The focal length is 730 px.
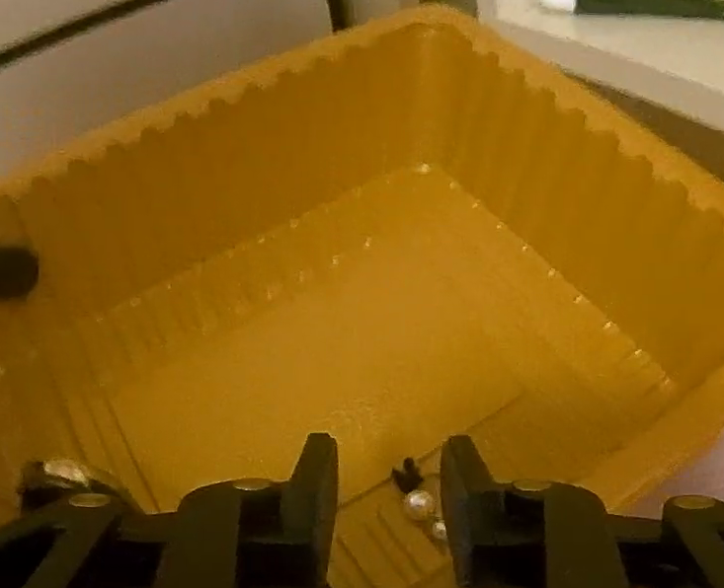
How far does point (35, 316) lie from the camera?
0.866 feet

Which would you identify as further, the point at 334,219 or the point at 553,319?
the point at 334,219

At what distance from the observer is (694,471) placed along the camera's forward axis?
210 millimetres

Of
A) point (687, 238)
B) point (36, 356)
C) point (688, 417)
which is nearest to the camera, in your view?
point (688, 417)

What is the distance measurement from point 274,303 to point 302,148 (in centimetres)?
6.3

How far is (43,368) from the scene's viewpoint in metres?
0.267

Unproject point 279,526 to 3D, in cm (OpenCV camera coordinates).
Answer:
(-1.0, 2.9, 8.8)

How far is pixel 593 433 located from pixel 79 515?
181 millimetres

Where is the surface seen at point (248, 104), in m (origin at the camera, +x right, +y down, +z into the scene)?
(-0.043, -0.071, 0.268)

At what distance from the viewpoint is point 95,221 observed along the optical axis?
26.0 cm

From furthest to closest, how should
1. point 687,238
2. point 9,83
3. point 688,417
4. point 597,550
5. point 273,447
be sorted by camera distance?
point 9,83 > point 273,447 > point 687,238 > point 688,417 > point 597,550

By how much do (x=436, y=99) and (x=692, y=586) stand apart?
0.838ft

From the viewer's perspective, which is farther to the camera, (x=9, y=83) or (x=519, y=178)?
(x=9, y=83)

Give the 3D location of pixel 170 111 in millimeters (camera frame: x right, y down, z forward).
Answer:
(-70, -66, 259)

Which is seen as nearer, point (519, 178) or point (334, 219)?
point (519, 178)

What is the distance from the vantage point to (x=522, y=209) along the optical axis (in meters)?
0.284

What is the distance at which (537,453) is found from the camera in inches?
8.87

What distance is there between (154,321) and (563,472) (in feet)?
0.533

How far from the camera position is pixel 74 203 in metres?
0.252

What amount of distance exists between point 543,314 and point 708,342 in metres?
0.065

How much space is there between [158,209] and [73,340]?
62mm

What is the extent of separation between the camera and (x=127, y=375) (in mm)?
271

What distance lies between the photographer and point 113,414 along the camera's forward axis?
25.9 centimetres
